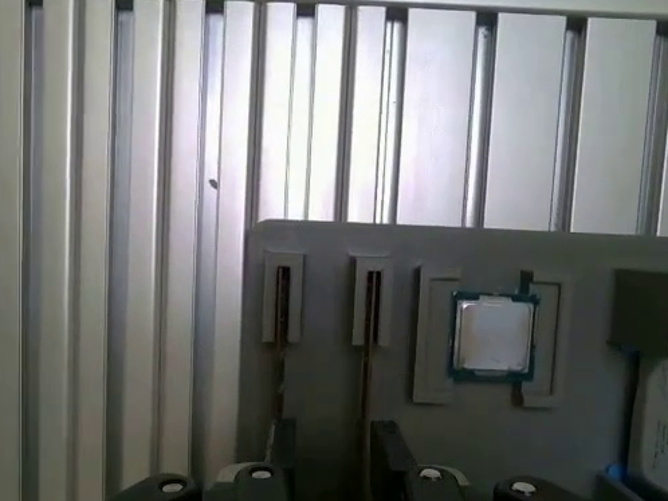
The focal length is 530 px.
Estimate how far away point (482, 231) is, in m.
0.23
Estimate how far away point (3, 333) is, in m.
0.24
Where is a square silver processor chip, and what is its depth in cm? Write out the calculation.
Location: (492, 333)
Opposite edges: (492, 376), (495, 296)
Size in the image = sqrt((495 - 492)^2 + (376 - 296)^2) = 80 px
Actual size: about 3.4 cm
Distance from the camera = focal length * actual size / size in the image = 530 * 3.4 / 80 = 22.5 cm
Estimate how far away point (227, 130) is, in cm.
23.3
